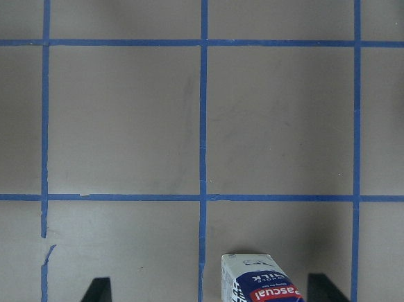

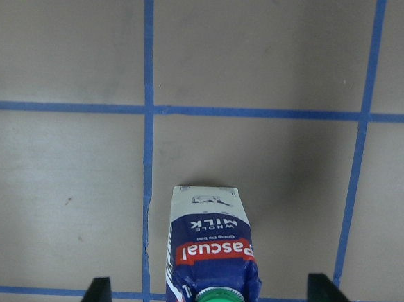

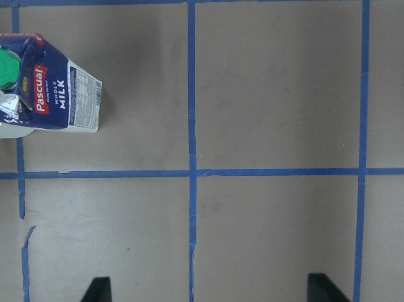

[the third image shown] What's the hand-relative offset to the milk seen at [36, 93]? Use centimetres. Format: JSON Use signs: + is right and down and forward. {"right_cm": -14.2, "down_cm": -11.1, "forward_cm": 13.3}
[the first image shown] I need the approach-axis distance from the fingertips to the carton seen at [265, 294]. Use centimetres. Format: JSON {"result_cm": 16.8}
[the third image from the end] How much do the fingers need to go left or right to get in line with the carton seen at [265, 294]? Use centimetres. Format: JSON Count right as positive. {"right_cm": 7.3}
